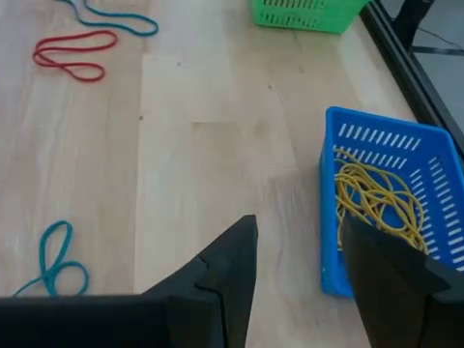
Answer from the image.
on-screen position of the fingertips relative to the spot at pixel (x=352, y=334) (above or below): above
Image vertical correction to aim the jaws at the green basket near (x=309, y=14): up
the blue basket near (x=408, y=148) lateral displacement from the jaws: right: 12 centimeters
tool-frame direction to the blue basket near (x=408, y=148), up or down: down
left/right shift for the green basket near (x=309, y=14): right: 4 centimeters
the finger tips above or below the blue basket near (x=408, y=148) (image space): below
